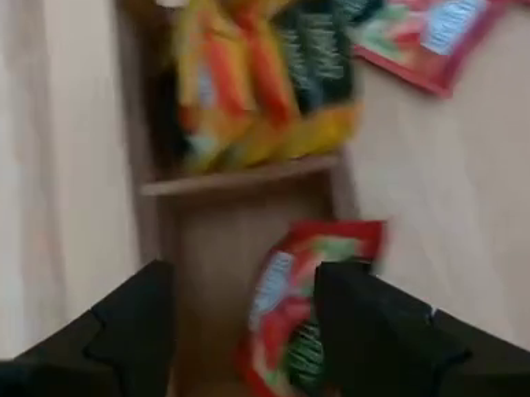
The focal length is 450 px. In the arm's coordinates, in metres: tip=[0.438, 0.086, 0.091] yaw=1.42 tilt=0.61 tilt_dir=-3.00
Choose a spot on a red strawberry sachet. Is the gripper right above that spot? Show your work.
Red strawberry sachet: pixel (290, 323)
Going straight down, the gripper lands at: (259, 275)
Error right in the picture ≈ 0.010 m
Error up in the picture ≈ -0.016 m
Picture right, in the arm's axes = (cos(yaw), sin(yaw)) = (cos(1.42), sin(1.42)) = (0.150, 0.989)
Picture up, in the arm's axes = (-sin(yaw), cos(yaw)) = (-0.989, 0.150)
Move = error right × picture right + error up × picture up = 0.010 × (0.150, 0.989) + (-0.016) × (-0.989, 0.150) = (0.017, 0.007) m
Goal = tip + move = (0.438, 0.086) + (0.017, 0.007) = (0.455, 0.093) m
Distance to move = √(0.017² + 0.007²) = 0.018 m
Lined up (within 0.02 m)? 0.018 < 0.02, so yes
